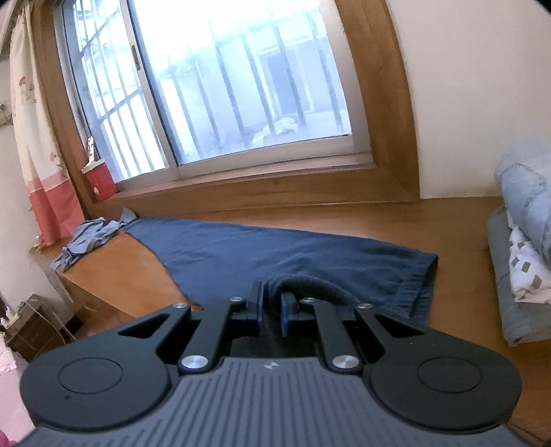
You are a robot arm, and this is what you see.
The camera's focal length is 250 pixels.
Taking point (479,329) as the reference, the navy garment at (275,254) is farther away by 23.3 cm.
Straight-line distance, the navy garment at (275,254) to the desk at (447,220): 33.0 cm.
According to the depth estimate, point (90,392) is 3.7 cm from the camera.
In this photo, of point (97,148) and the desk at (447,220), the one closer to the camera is the desk at (447,220).
